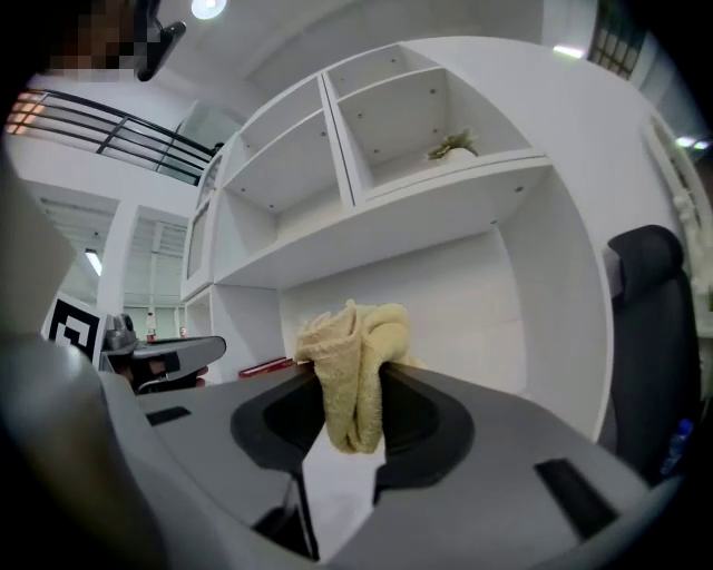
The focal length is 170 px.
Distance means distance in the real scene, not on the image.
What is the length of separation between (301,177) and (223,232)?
29.0cm

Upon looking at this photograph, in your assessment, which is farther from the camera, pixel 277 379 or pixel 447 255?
pixel 447 255

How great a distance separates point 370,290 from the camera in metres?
0.447

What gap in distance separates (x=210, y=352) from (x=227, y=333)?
25.8cm

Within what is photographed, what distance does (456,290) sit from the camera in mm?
370

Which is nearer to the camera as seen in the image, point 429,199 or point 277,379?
point 277,379

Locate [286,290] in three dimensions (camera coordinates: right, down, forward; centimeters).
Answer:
(-23.7, 2.7, 54.8)

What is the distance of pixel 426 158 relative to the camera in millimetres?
404

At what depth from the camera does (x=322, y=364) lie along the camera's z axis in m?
0.087

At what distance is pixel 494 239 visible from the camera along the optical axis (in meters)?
0.340

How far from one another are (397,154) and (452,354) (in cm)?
57.5

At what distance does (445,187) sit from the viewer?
0.589ft

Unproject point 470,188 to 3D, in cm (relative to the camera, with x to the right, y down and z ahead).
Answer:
(15.3, -12.5, 18.3)

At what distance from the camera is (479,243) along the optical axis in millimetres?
354

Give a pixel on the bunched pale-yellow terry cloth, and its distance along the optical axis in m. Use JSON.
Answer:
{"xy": [354, 373], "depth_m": 0.090}

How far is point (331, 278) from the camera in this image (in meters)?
0.492

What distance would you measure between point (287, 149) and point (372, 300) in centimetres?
46.5

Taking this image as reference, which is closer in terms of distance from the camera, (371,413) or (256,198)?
(371,413)
